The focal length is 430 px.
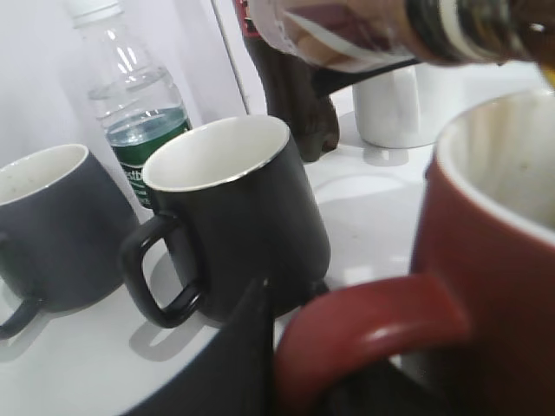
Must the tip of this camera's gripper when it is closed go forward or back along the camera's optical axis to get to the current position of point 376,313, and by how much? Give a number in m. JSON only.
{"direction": "back", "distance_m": 0.047}

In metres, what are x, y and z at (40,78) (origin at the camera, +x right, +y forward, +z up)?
(-0.180, 0.327, 0.088)

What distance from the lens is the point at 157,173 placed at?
22.4cm

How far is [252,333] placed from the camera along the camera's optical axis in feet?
0.28

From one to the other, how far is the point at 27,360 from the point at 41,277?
0.152 feet

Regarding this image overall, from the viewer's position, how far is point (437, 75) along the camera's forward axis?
11.76 inches

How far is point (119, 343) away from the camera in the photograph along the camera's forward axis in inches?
9.40

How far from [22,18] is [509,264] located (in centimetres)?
35.7

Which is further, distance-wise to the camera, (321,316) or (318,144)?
(318,144)

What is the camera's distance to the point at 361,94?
33.1 centimetres

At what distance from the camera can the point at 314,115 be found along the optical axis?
345mm

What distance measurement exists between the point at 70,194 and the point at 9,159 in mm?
111

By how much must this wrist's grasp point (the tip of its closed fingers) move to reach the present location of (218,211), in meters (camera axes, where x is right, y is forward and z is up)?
(-0.030, 0.076, 0.027)

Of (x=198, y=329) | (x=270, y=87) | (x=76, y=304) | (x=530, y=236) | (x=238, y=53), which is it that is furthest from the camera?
(x=238, y=53)

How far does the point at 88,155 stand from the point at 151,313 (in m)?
0.12

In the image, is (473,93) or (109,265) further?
(473,93)

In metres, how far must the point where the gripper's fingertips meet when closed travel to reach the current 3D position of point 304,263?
0.10

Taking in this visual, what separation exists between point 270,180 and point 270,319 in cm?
10.9

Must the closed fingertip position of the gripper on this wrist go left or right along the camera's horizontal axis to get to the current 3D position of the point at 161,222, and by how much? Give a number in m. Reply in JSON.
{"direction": "left", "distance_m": 0.057}

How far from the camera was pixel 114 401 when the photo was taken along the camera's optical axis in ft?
0.68

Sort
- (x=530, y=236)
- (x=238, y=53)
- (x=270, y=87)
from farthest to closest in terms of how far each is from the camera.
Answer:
(x=238, y=53)
(x=270, y=87)
(x=530, y=236)

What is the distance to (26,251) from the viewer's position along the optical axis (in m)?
0.25

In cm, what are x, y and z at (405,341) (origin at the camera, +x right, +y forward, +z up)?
(2.1, 7.1, -2.4)

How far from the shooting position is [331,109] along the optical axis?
1.164 feet

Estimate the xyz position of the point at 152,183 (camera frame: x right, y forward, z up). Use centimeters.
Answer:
(-6.1, 20.7, 0.5)

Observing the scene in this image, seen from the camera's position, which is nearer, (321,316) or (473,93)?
(321,316)

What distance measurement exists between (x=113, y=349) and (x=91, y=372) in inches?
0.59
